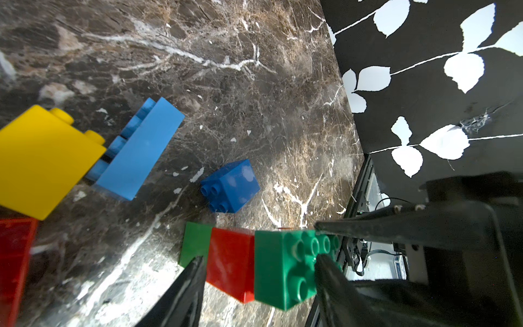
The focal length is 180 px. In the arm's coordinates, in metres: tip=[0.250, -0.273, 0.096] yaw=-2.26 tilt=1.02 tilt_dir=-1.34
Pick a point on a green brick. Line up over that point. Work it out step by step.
Green brick: pixel (286, 251)
Where the gripper would land: (257, 262)
Offset right in the picture: about 0.005 m
Offset up in the picture: about 0.005 m
Picture right, in the arm's axes = (cos(yaw), sin(yaw)) = (cos(-2.26), sin(-2.26)) = (-0.636, -0.772)
Picture up, in the arm's axes = (-sin(yaw), cos(yaw)) = (0.772, -0.636)
Move = offset right * picture right + offset up * picture up = 0.005 * (-0.636, -0.772) + 0.005 * (0.772, -0.636) = (0.001, -0.007) m
Target = tip + move = (0.250, -0.273) + (0.001, -0.007) = (0.251, -0.280) m
Distance to move = sqrt(0.001^2 + (-0.007)^2) = 0.007 m
Lined up before the move (within 0.02 m)? 0.007 < 0.02, so yes
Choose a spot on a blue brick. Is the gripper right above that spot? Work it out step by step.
Blue brick: pixel (231, 186)
Where the gripper would land: (257, 262)
Offset right in the picture: about 0.021 m, after correcting for the viewing angle (in raw pixels, the point is left of the landing spot)
Offset up in the picture: about 0.043 m
Picture right, in the arm's axes = (cos(yaw), sin(yaw)) = (cos(-2.26), sin(-2.26)) = (-0.636, -0.772)
Picture up, in the arm's axes = (-sin(yaw), cos(yaw)) = (0.772, -0.636)
Move = offset right * picture right + offset up * picture up = 0.021 * (-0.636, -0.772) + 0.043 * (0.772, -0.636) = (0.020, -0.044) m
Target = tip + move = (0.250, -0.273) + (0.020, -0.044) = (0.270, -0.317) m
Distance to move = sqrt(0.020^2 + (-0.044)^2) = 0.048 m
Lined up (within 0.02 m)? 0.048 >= 0.02, so no
